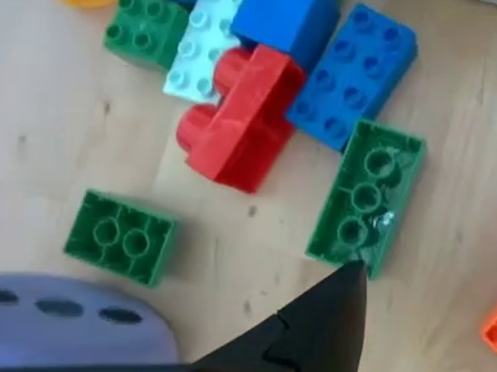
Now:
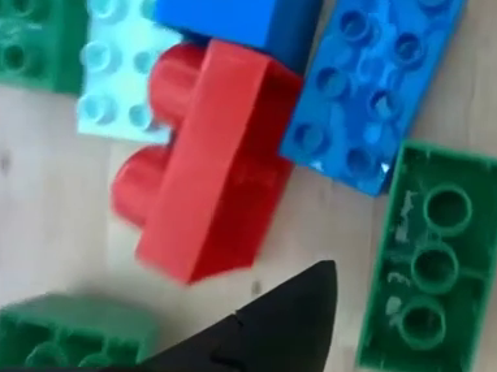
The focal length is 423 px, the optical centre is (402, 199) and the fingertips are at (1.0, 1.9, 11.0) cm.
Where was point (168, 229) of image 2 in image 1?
[206, 149]
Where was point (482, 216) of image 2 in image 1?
[399, 169]
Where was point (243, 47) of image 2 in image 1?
[276, 50]
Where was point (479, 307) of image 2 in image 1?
[388, 226]
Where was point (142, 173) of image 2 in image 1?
[197, 118]
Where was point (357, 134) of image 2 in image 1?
[332, 112]
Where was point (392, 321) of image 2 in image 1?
[334, 228]
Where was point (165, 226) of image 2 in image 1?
[205, 148]
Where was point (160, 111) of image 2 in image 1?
[217, 84]
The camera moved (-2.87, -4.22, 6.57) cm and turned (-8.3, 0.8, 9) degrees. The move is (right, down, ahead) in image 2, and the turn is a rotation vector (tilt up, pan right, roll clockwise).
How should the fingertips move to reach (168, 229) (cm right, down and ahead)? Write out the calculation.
In image 1: (206, 149)
Lens distortion: small
With the camera's turn undone = (206, 149) rotated by (8.3, -0.8, -9) degrees = (184, 118)
Shift in y = 118 - 229 = -111 px
Pixels from centre = 118 - 199 = -81 px
Depth = (focal length * move down - pixels from centre * move ahead) / shift = (423 * (-4.22) - (-81) * 6.57) / (-111) = (-1785.06 - (-532.17)) / (-111) = -1252.89 / (-111) = 11.3 cm
Right of the camera = (x - centre x) * depth / focal length = (168 - 402) * 11.3 / 423 = -6.3 cm
Down from the camera = (y - centre y) * depth / focal length = (229 - 199) * 11.3 / 423 = 0.8 cm
From the fingertips = (right, down, depth) - fingertips = (-6.3, 0.8, 11.3) - (1.0, 1.9, 11.0) = (-7.3, -1.1, 0.3) cm
Would the fingertips close on that exact spot? no
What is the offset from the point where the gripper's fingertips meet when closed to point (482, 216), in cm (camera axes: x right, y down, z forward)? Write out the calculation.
In image 1: (399, 169)
Lens distortion: small
With the camera's turn undone = (399, 169) rotated by (8.3, -0.8, -9) degrees = (383, 108)
Shift in y = 108 - 216 = -108 px
Pixels from centre = 108 - 199 = -91 px
Depth = (focal length * move down - pixels from centre * move ahead) / shift = (423 * (-4.22) - (-91) * 6.57) / (-108) = (-1785.06 - (-597.87)) / (-108) = -1187.19 / (-108) = 11.0 cm
Right of the camera = (x - centre x) * depth / focal length = (482 - 402) * 11.0 / 423 = 2.1 cm
Down from the camera = (y - centre y) * depth / focal length = (216 - 199) * 11.0 / 423 = 0.4 cm
From the fingertips = (right, down, depth) - fingertips = (2.1, 0.4, 11.0) - (1.0, 1.9, 11.0) = (1.1, -1.5, 0.0) cm
Would the fingertips close on that exact spot? maybe
